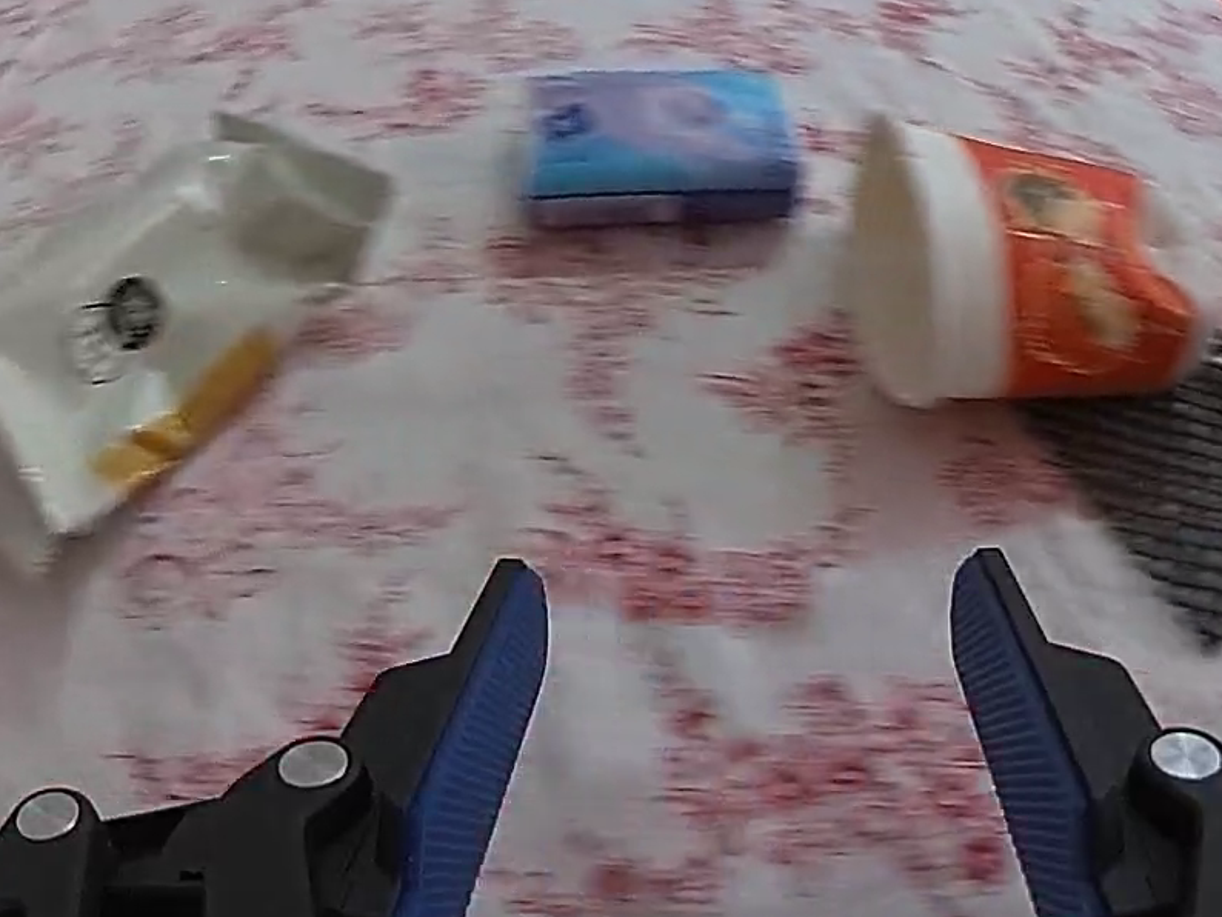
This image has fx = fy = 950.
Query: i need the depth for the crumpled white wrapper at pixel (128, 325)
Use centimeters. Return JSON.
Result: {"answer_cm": 17.9}
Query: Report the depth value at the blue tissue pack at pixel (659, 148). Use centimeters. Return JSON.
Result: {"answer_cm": 23.9}
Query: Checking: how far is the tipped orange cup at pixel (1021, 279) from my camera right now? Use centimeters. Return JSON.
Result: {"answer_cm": 19.1}
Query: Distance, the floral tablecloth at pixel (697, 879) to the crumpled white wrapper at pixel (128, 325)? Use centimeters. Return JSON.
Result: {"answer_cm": 16.4}
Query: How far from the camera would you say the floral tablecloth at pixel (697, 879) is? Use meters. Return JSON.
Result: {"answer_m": 0.137}
